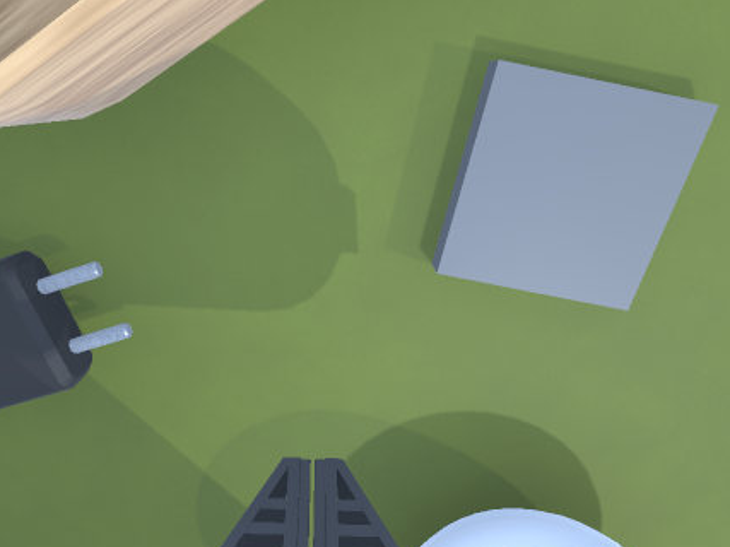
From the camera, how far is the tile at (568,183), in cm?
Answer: ~14.3 cm
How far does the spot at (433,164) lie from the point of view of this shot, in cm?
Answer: ~14.8 cm
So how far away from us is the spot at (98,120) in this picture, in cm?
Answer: ~14.0 cm
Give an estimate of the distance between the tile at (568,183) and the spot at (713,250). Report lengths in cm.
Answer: ~5.0 cm
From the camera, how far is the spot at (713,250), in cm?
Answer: ~16.0 cm
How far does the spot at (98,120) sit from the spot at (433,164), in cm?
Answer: ~8.9 cm
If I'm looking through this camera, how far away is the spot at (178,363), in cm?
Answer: ~16.2 cm
